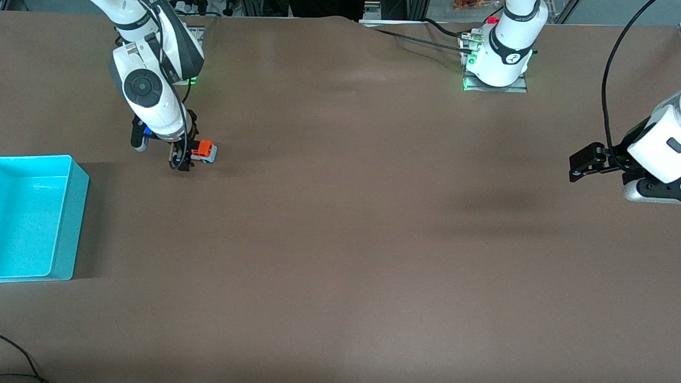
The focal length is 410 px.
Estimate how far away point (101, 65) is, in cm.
127.4
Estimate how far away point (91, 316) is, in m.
1.028
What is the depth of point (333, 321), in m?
1.021
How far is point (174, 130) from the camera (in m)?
0.865
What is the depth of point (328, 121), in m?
1.207
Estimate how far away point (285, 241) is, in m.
1.090
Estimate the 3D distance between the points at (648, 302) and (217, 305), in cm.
109.5
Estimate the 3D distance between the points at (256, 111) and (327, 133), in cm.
22.6
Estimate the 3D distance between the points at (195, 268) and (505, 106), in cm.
100.3
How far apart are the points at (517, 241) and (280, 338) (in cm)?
66.9
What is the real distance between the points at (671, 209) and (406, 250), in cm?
74.8
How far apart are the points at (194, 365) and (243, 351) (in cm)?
12.0
